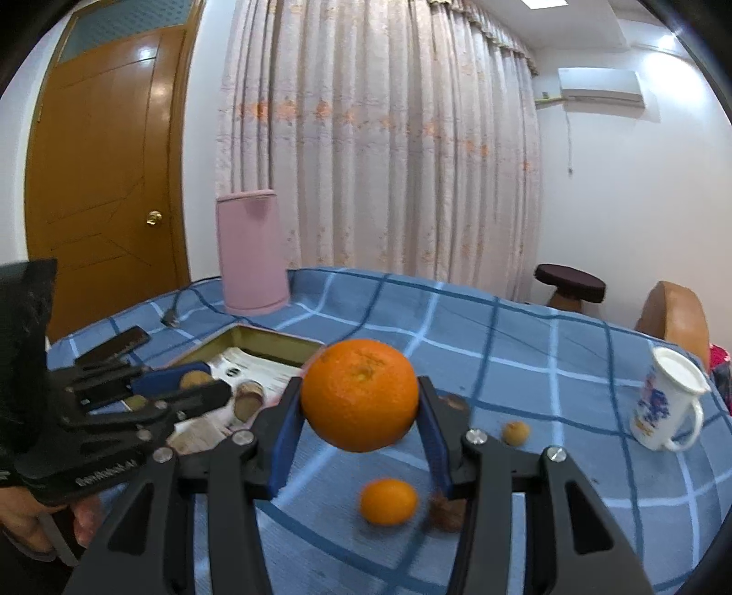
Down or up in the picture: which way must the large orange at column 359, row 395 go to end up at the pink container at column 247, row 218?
Up
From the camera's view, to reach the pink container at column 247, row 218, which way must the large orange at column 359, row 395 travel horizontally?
Left
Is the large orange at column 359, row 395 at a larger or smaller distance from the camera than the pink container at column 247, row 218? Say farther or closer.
Closer
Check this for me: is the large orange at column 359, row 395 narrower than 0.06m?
Yes
